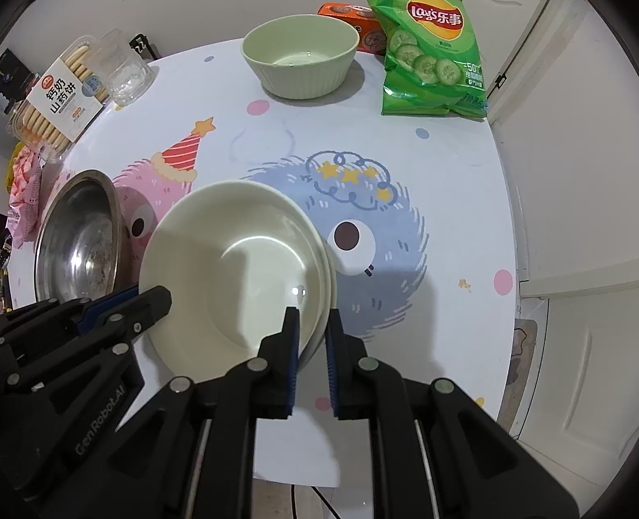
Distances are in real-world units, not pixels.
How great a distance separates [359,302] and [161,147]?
0.261 metres

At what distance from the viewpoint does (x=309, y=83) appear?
0.190 meters

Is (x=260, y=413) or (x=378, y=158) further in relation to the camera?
(x=378, y=158)

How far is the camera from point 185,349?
0.134 meters

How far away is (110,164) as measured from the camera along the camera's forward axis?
0.724ft

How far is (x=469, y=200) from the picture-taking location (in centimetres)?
20.2

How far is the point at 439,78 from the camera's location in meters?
0.170

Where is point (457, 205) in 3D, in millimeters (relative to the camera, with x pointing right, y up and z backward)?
(127, 49, -201)

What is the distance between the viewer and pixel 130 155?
0.724 ft

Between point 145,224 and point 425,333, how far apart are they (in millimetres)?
279

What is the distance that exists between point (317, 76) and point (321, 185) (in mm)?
104

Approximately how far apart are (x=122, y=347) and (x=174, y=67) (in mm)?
398

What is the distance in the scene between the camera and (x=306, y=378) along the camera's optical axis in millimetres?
183

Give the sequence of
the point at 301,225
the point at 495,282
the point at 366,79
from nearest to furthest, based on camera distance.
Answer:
1. the point at 301,225
2. the point at 495,282
3. the point at 366,79

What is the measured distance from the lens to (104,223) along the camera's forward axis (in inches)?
7.95

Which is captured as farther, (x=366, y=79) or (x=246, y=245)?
(x=366, y=79)

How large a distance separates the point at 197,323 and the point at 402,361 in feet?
0.515

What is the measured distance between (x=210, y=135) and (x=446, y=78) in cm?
24.3

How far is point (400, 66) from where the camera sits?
175 millimetres

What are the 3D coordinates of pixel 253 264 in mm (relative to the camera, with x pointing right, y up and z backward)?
(-43, -3, -161)

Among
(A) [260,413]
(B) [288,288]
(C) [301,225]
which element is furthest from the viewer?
(B) [288,288]

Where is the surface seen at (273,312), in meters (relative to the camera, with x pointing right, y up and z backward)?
(-0.030, -0.034, -0.156)
